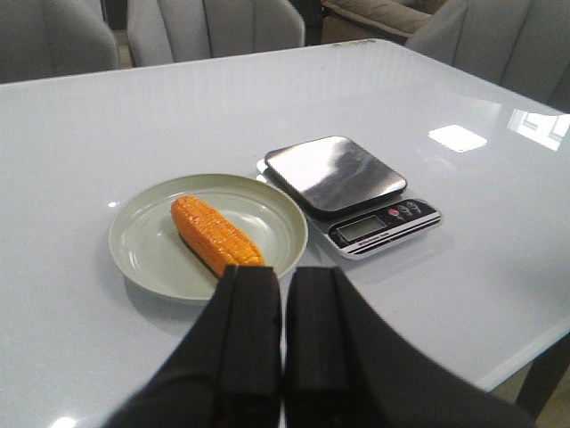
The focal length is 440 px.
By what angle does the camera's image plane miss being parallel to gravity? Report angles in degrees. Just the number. 38
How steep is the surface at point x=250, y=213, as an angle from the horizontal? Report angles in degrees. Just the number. 7
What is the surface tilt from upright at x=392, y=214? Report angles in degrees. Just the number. 87
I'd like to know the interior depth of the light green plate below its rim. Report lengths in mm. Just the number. 22
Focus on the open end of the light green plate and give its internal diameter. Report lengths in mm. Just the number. 182
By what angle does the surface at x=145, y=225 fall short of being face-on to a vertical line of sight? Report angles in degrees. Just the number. 18
